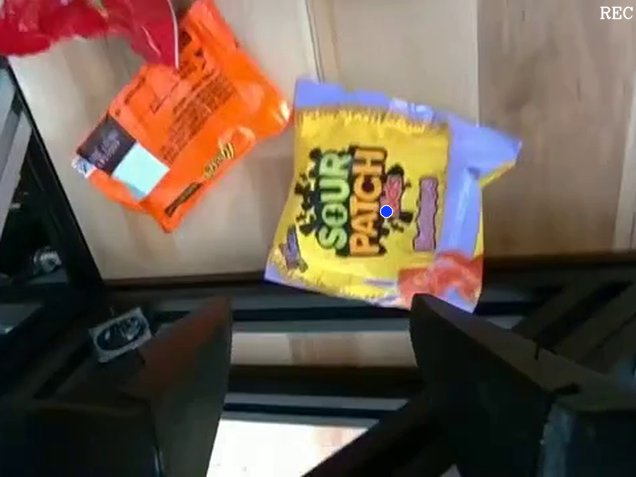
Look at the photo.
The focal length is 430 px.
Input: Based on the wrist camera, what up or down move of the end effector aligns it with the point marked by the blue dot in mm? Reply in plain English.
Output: Approximately 13 mm up.
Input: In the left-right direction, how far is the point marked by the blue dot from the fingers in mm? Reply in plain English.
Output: 23 mm to the right.
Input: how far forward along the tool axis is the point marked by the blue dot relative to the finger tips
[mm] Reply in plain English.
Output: That'd be 43 mm.
